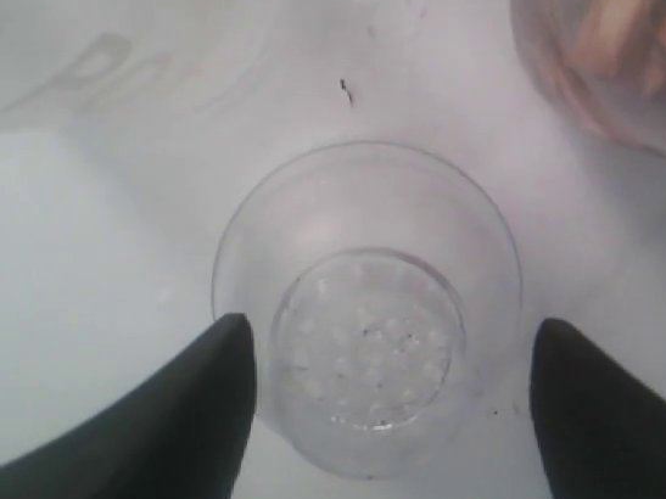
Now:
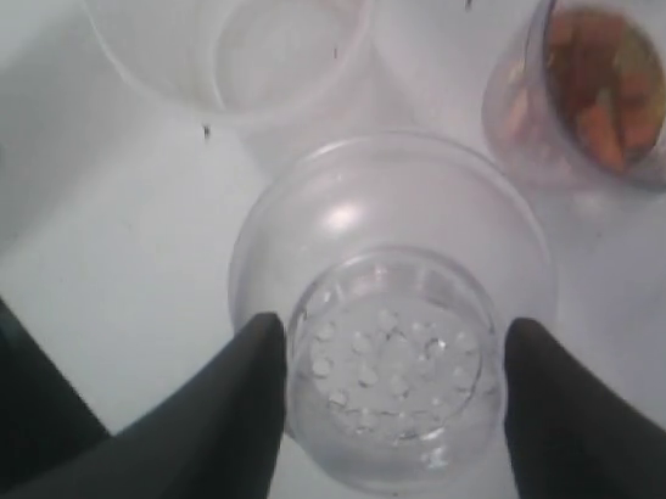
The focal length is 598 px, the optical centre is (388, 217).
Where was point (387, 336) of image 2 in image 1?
moved
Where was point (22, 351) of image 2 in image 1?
out of view
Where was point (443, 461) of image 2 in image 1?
moved
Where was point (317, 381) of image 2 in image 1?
moved
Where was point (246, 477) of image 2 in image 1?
on the gripper
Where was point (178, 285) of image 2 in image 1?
out of view
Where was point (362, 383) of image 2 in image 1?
moved
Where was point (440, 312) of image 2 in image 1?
moved
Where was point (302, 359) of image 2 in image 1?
moved
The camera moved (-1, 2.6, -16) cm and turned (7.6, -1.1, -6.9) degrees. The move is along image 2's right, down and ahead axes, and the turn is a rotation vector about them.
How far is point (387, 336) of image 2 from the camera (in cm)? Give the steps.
Match in image 1: it moved, so can't triangulate
Depth by eye ≈ 12.0 cm
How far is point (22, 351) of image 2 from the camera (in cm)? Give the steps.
Match in image 1: out of view, so can't triangulate
Depth by eye ≈ 33.8 cm
